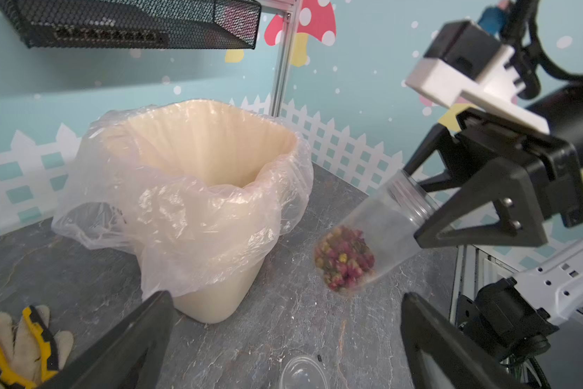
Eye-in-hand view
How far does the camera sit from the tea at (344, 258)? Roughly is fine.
23 cm
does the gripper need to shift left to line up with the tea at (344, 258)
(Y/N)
N
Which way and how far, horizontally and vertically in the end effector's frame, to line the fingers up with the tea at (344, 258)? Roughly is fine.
6 cm to the right, 9 cm down
